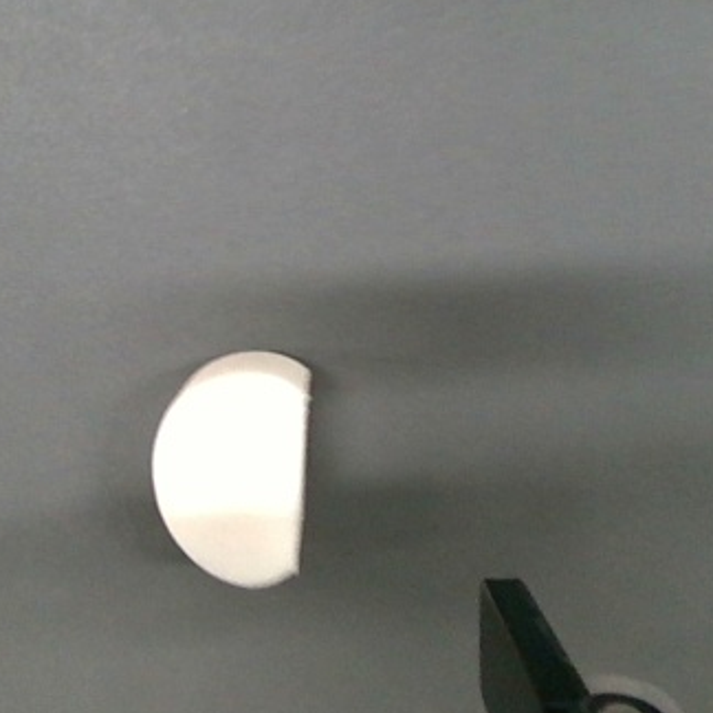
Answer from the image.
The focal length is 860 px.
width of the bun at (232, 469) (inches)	1.7
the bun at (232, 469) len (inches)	2.6
